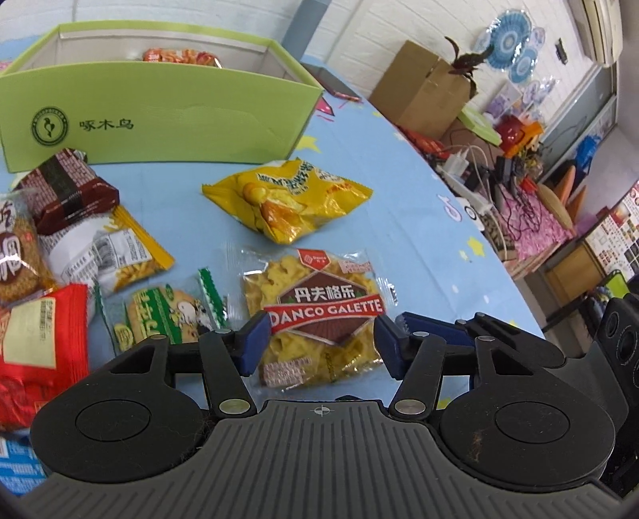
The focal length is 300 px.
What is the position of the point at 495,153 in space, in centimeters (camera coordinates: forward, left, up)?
(94.1, -63.3, 36.1)

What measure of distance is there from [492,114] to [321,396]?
1556 mm

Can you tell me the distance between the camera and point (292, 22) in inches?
20.33

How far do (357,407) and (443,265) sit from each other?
294mm

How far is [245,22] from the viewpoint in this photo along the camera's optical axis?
0.525 m

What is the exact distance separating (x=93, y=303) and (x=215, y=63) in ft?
0.793

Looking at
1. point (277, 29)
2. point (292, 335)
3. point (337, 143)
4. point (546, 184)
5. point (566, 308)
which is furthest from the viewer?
point (546, 184)

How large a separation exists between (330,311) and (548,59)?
1.742m

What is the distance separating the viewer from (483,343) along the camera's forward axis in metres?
0.087

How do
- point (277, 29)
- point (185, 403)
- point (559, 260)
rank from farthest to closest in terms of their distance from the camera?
point (559, 260)
point (277, 29)
point (185, 403)

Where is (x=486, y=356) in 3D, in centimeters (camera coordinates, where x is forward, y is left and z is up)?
(7.8, -4.9, -3.3)

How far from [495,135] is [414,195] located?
94.1cm

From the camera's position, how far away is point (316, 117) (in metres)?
0.414

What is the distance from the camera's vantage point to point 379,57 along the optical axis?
75.8cm

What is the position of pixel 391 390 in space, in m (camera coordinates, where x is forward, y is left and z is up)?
(0.195, -0.047, -0.101)

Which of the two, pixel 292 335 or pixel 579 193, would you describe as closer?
pixel 292 335

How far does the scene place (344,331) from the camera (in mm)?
168

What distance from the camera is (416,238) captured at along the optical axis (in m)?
0.331

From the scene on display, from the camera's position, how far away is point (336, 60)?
717 mm

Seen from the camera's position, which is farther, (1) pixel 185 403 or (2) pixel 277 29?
(2) pixel 277 29

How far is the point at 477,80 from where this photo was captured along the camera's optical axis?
98.6cm

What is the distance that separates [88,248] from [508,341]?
27.1 cm

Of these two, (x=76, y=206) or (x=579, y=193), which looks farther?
(x=579, y=193)
